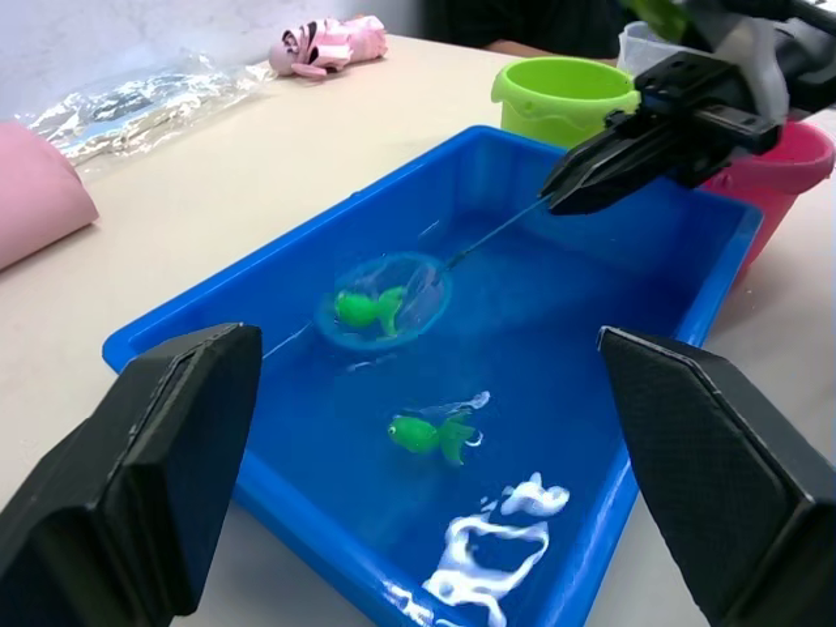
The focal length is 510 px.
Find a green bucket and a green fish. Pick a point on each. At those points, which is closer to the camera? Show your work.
Green bucket: at (567, 101), depth ≈ 33.9 cm
Green fish: at (413, 434), depth ≈ 23.5 cm
Comparison: 23.5 < 33.9
Answer: green fish
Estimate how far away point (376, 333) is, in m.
0.280
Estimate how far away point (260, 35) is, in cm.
73.7
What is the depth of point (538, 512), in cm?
20.9
